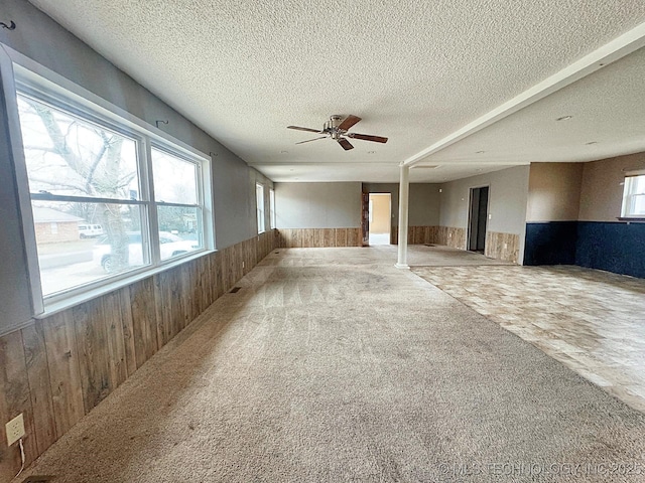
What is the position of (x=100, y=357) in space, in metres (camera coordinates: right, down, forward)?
(-1.56, 0.81, 1.87)

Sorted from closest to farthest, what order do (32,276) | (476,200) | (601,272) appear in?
(32,276)
(601,272)
(476,200)

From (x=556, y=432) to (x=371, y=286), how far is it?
3240mm

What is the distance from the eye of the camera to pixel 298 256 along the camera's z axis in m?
8.25

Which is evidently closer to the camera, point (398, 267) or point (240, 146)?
point (240, 146)

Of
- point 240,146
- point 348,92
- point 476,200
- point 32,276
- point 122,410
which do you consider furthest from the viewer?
point 476,200

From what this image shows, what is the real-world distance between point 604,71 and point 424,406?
307 centimetres

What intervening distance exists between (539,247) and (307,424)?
24.0ft

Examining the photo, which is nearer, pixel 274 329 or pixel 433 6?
pixel 433 6

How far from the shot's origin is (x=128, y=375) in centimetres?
215

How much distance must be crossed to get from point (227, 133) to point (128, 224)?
82.6 inches

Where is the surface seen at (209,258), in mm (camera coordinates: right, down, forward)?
(-1639, 240, 3865)

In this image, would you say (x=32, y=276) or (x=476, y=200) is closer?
(x=32, y=276)

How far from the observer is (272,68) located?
216 centimetres

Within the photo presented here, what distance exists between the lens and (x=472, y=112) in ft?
10.3

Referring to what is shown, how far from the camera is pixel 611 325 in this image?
3062mm

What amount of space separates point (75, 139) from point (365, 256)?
277 inches

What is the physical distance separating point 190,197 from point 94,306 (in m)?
2.14

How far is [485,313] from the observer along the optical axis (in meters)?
3.44

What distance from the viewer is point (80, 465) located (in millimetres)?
1385

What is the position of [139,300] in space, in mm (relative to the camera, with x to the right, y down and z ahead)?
(-1584, 511, 2316)

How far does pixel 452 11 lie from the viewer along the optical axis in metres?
1.55

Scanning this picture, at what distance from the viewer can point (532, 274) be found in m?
5.66
